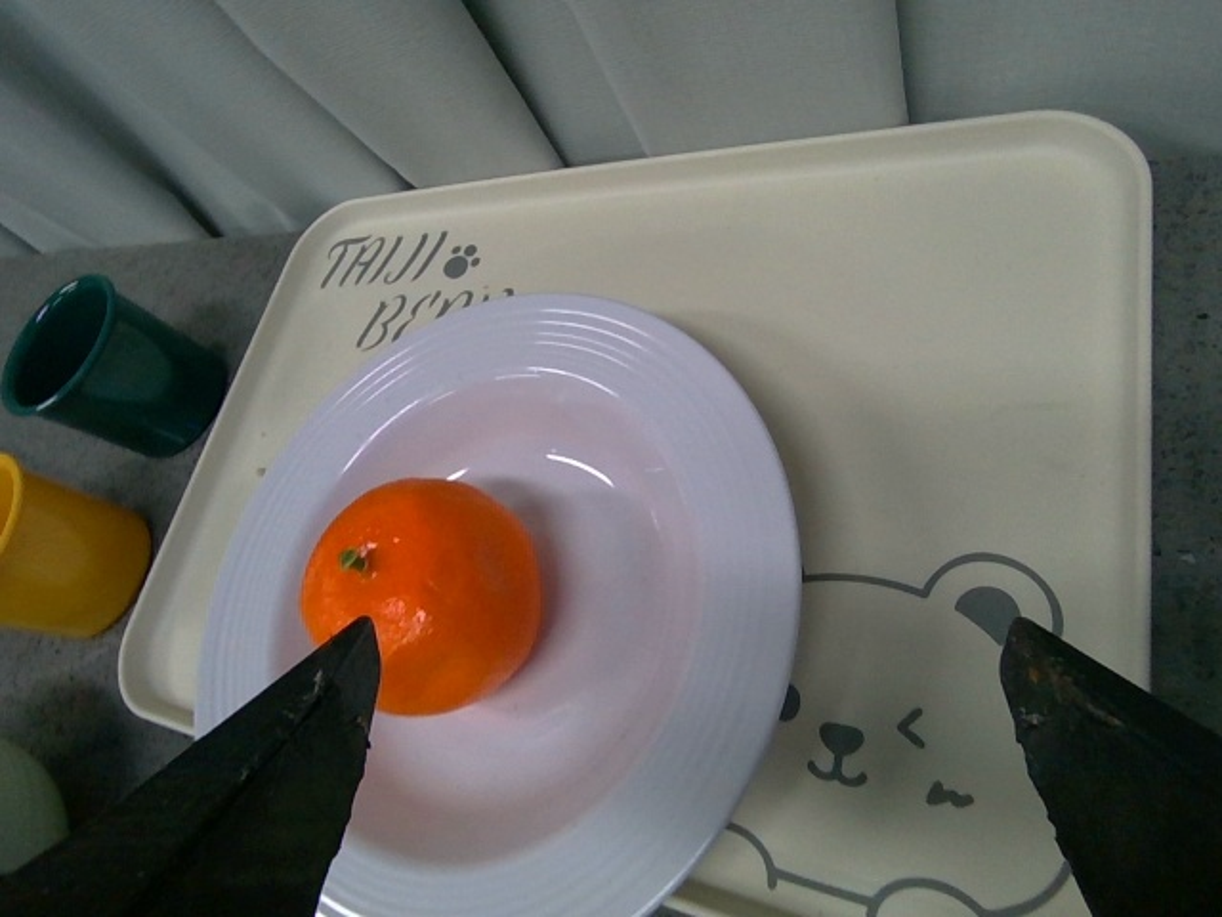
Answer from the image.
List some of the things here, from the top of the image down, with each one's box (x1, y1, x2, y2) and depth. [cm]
1. gray curtain: [0, 0, 1222, 254], 39.8 cm
2. cream tray: [120, 113, 1151, 917], 24.6 cm
3. green cup: [0, 275, 227, 457], 34.5 cm
4. white plate: [197, 296, 800, 917], 26.2 cm
5. yellow cup: [0, 453, 151, 636], 35.0 cm
6. orange tangerine: [300, 478, 542, 714], 21.9 cm

